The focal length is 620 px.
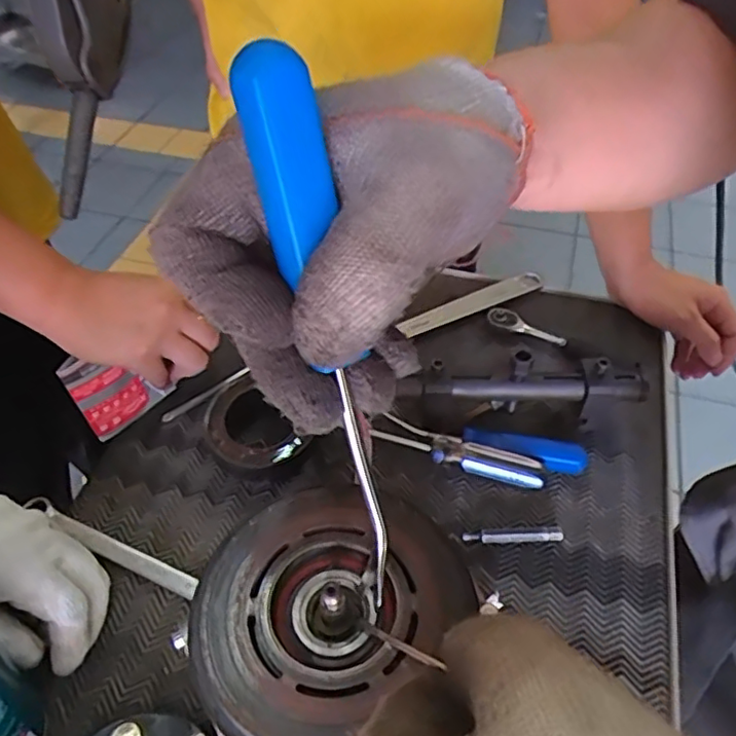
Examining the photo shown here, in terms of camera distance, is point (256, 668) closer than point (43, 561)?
Yes

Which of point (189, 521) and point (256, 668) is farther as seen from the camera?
point (189, 521)

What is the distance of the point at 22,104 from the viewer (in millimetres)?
2022

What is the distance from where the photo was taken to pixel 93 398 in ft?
1.64

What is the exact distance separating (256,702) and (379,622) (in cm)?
5.4

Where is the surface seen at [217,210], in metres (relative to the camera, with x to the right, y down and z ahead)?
(-0.046, -0.048, 0.190)

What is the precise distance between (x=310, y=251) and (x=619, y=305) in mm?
509

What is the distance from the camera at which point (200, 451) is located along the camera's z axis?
20.74 inches

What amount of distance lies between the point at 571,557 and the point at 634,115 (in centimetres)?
30.9

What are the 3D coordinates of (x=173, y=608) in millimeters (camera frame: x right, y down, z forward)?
(-139, 171, 441)

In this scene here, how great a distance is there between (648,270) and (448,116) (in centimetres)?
43.9

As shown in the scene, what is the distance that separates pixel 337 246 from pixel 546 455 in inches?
14.70

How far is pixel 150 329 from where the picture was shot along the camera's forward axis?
0.48m

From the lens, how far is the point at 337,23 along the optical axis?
0.61 metres

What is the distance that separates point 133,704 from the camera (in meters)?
0.40

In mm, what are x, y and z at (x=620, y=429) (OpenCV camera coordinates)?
(211, 51, 520)

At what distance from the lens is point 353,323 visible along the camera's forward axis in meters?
0.18

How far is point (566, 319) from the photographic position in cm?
61.3

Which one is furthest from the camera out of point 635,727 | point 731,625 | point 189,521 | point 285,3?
point 285,3

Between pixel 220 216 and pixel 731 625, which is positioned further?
pixel 731 625

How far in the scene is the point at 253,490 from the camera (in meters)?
0.50

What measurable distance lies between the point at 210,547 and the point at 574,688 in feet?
1.24

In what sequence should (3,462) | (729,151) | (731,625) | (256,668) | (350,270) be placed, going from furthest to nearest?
(3,462)
(731,625)
(729,151)
(256,668)
(350,270)
